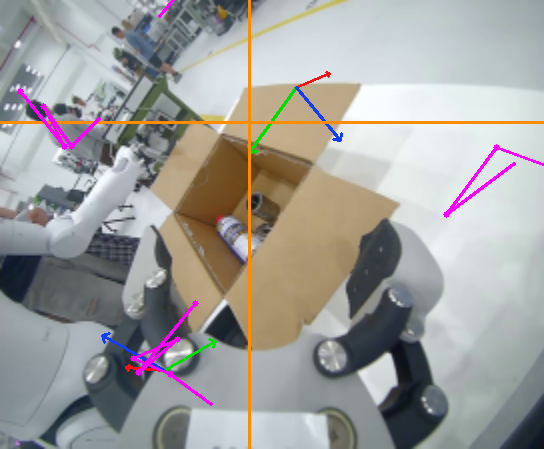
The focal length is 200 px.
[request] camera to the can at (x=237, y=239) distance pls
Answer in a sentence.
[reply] The z-distance from the camera to the can at (x=237, y=239) is 18.0 inches.
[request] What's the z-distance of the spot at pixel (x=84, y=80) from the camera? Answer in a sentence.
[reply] The depth at the spot at pixel (x=84, y=80) is 180.8 inches.
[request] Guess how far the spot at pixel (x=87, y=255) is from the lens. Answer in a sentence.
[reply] The depth at the spot at pixel (x=87, y=255) is 31.3 inches.
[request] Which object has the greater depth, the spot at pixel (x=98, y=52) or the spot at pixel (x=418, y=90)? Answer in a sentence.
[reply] Given the spot at pixel (x=98, y=52) and the spot at pixel (x=418, y=90), the farther one from the lens is the spot at pixel (x=98, y=52).
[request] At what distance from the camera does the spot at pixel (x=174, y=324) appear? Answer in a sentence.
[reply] The distance between the lens and the spot at pixel (x=174, y=324) is 2.7 inches.
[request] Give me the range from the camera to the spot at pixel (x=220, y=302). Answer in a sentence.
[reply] Looking through the camera, the spot at pixel (x=220, y=302) is about 11.8 inches away.
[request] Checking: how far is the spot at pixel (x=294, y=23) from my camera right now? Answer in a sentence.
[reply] The spot at pixel (x=294, y=23) appears at a camera distance of 88.5 inches.
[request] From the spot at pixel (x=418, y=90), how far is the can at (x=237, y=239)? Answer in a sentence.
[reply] The segment joining the spot at pixel (x=418, y=90) and the can at (x=237, y=239) has a length of 18.9 inches.
